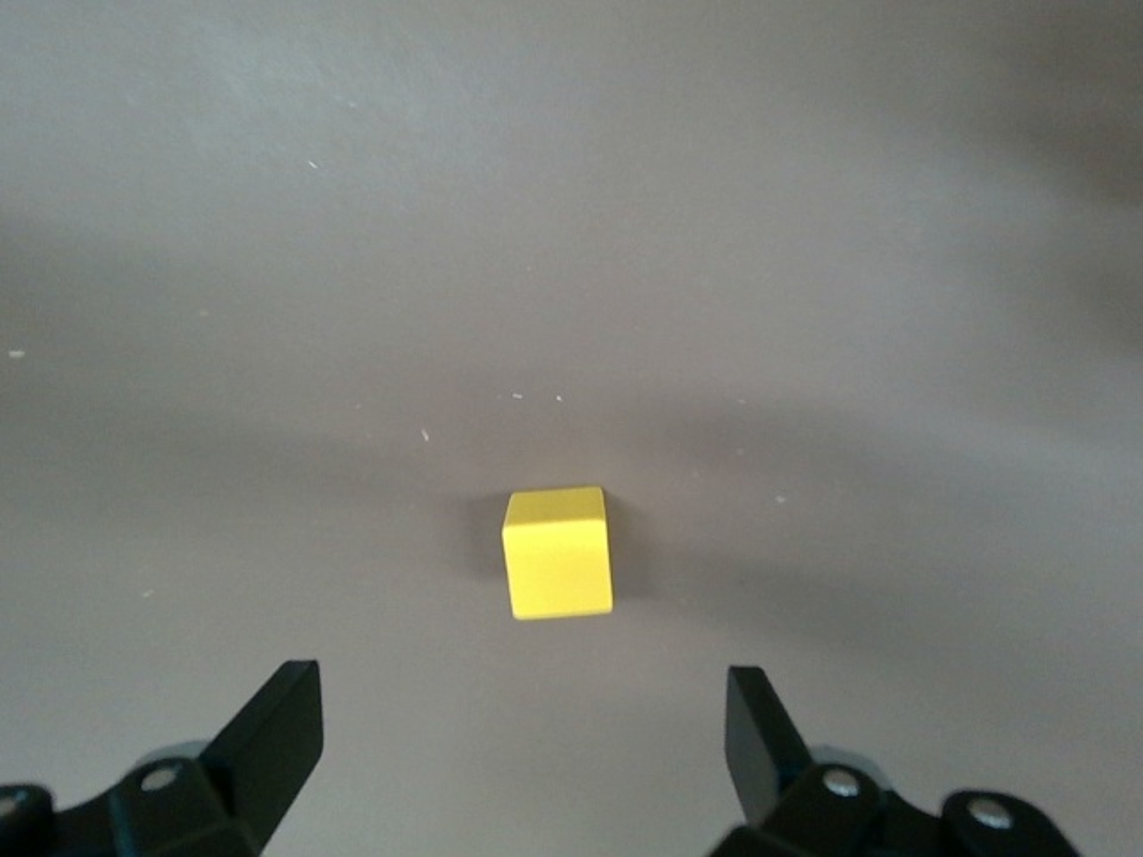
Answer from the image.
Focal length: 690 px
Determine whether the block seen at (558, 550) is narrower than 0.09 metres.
yes
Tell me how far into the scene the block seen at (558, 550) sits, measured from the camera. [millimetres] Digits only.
332
